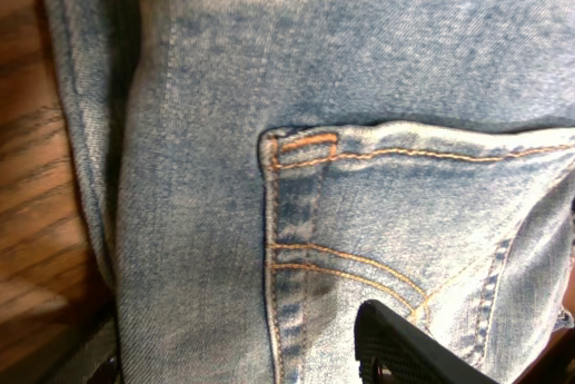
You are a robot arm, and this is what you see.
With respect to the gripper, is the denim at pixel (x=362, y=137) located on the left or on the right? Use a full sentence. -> Horizontally, the denim at pixel (x=362, y=137) is offset from the gripper to the right.
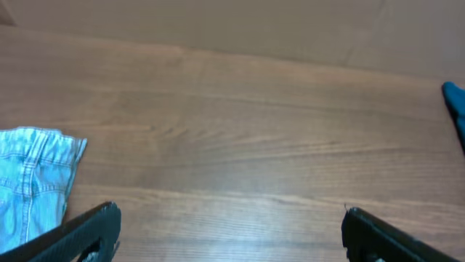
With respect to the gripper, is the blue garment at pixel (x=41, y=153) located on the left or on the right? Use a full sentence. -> Horizontally, the blue garment at pixel (x=41, y=153) is offset from the gripper to the left.
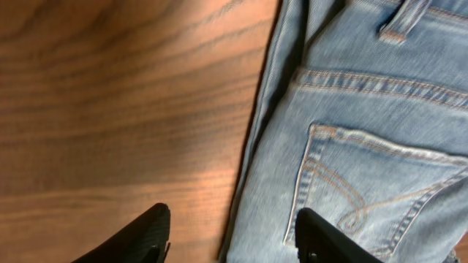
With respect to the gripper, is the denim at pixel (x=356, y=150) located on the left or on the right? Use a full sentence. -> Horizontally, the denim at pixel (x=356, y=150) is offset from the gripper to the right.
